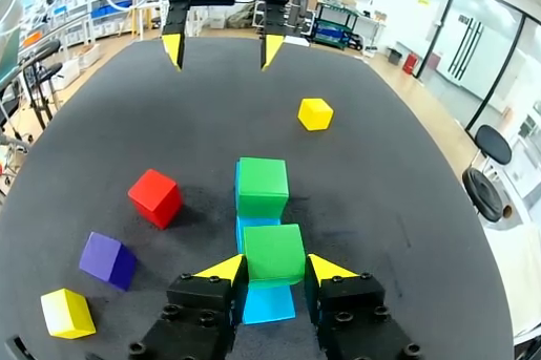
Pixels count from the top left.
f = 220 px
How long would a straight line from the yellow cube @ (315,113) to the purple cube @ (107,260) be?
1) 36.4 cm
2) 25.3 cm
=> 2
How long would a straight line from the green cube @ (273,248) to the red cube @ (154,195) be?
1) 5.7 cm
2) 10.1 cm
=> 2
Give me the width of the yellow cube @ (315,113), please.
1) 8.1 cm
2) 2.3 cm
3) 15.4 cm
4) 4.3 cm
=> 4
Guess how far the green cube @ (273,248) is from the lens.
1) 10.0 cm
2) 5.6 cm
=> 1
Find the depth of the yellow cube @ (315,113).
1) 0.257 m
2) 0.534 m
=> 1
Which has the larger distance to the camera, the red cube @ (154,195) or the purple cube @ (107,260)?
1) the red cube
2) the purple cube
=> 1
